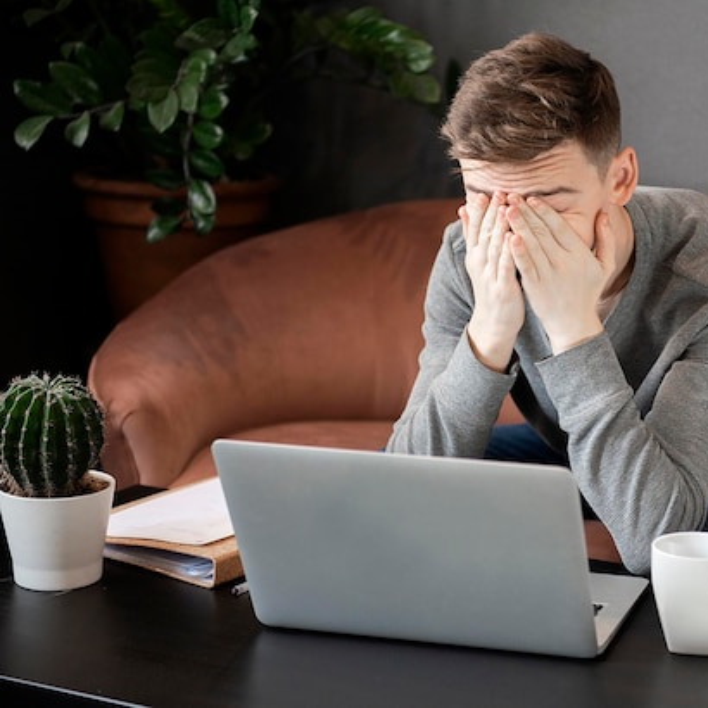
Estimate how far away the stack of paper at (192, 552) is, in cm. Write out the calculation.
Edge pixels: (104, 552), (239, 552)
Actual size ≈ 13.7 cm
Size in pixels = 239 − 104 = 135 px
Focal length ≈ 1530 px
Distance from the camera = focal length × actual size ÷ size in pixels = 1530 × 13.7 ÷ 135 = 155.3 cm
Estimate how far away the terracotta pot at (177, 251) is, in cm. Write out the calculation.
Edge pixels: (74, 182), (275, 182)
Actual size ≈ 39.0 cm
Size in pixels = 275 − 74 = 201 px
Distance from the camera = focal length × actual size ÷ size in pixels = 1530 × 39.0 ÷ 201 = 296.9 cm
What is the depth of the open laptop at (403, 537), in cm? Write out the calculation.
Edge pixels: (236, 542), (647, 580)
Actual size ≈ 35.0 cm
Size in pixels = √((647 − 236)² + (580 − 542)²) = 413 px
Distance from the camera = focal length × actual size ÷ size in pixels = 1530 × 35.0 ÷ 413 = 129.7 cm
